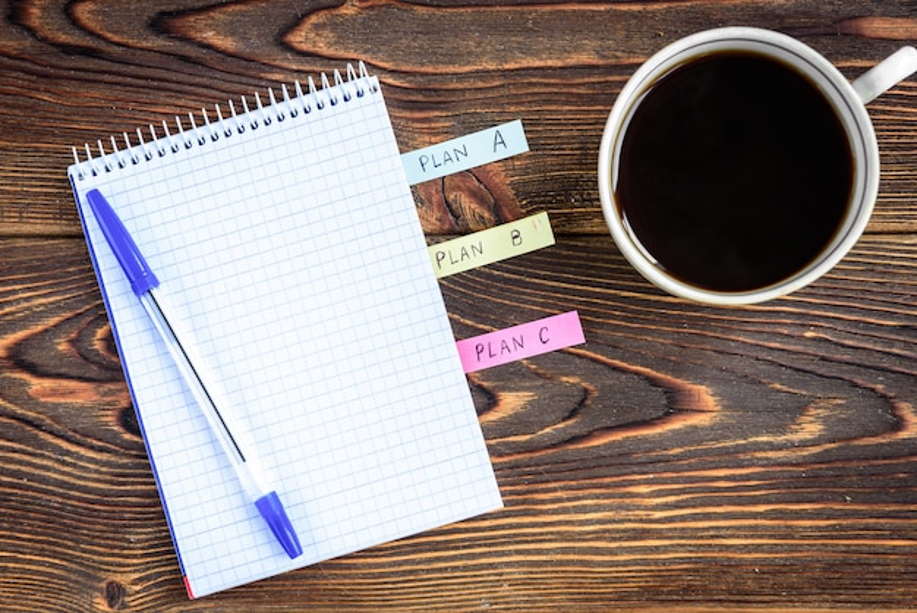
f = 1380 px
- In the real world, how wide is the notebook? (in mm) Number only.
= 115
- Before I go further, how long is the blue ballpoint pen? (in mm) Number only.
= 148
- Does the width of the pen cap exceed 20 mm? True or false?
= False.
